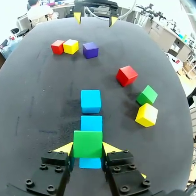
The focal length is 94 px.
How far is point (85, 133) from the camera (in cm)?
9.6
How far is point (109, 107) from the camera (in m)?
0.173
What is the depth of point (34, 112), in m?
0.167
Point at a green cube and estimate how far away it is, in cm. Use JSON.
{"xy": [87, 143], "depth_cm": 9.2}
